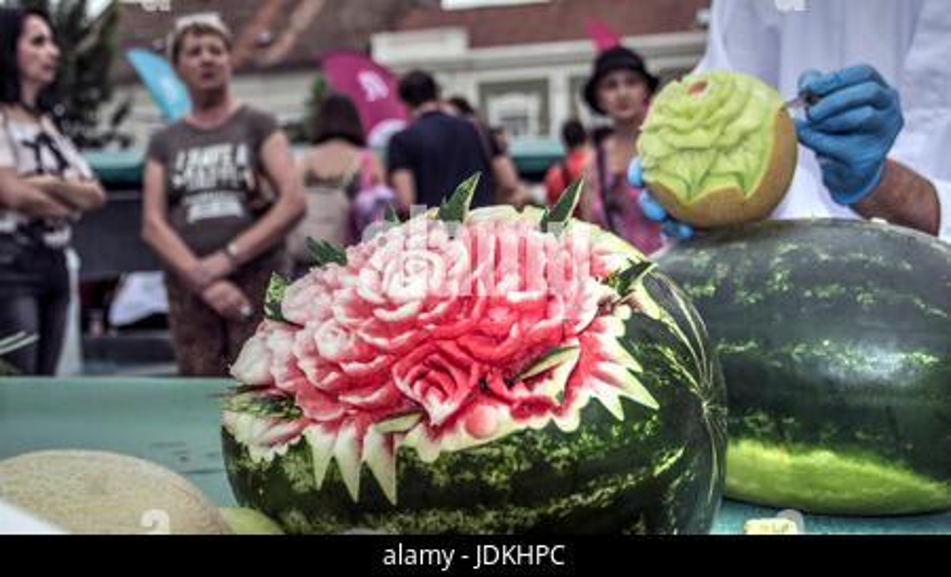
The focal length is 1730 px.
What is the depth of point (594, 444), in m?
1.220
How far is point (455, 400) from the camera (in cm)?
119.8
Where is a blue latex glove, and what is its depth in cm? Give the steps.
Pixel: (850, 127)
Edge pixels: (848, 68), (852, 203)
Span in pixels = √((852 - 848)² + (203 - 68)²) = 135 px
Actual span ≈ 12.2 cm
Distance = focal length · actual span / span in pixels = 1730 · 12.2 / 135 = 156.3 cm
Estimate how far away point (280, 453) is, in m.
1.246
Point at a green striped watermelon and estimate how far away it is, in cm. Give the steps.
Pixel: (480, 385)
Edge pixels: (227, 402), (721, 385)
Span in pixels = √((721 - 227)² + (402 - 385)²) = 494 px
Actual span ≈ 35.0 cm
Distance = focal length · actual span / span in pixels = 1730 · 35.0 / 494 = 122.6 cm
